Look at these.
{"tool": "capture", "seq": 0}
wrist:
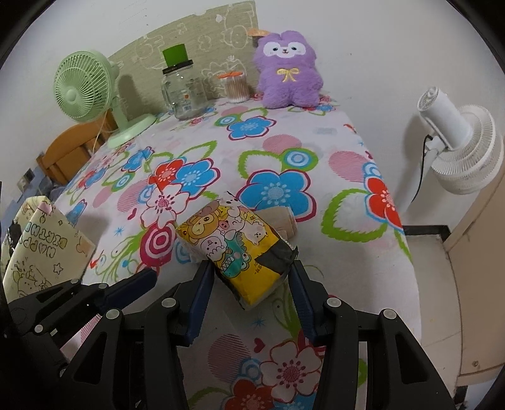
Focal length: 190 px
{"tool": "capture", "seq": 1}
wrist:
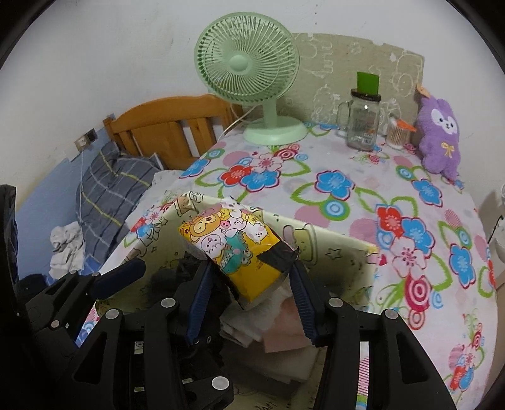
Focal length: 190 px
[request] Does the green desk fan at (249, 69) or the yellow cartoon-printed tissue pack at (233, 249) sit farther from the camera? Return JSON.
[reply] {"result": "green desk fan"}
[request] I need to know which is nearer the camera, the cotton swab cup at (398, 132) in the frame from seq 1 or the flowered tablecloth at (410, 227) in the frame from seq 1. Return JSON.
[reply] {"result": "flowered tablecloth"}
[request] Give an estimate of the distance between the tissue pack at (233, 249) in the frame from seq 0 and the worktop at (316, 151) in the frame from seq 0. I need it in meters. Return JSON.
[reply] {"result_m": 0.184}
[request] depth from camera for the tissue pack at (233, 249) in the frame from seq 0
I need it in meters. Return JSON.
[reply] {"result_m": 0.113}
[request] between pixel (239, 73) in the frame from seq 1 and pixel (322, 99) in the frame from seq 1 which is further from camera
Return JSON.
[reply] {"result": "pixel (322, 99) in the frame from seq 1"}
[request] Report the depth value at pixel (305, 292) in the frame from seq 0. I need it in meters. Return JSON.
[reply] {"result_m": 0.086}
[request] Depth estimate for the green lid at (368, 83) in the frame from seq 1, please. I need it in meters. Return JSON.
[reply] {"result_m": 0.281}
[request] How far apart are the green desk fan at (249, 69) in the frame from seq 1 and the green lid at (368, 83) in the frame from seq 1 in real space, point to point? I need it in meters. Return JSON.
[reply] {"result_m": 0.249}
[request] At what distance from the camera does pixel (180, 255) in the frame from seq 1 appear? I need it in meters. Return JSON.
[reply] {"result_m": 0.209}
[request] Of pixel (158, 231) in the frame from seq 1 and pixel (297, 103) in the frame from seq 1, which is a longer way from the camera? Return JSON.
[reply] {"result": "pixel (297, 103) in the frame from seq 1"}
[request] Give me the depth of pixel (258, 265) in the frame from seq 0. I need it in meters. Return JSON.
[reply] {"result_m": 0.109}
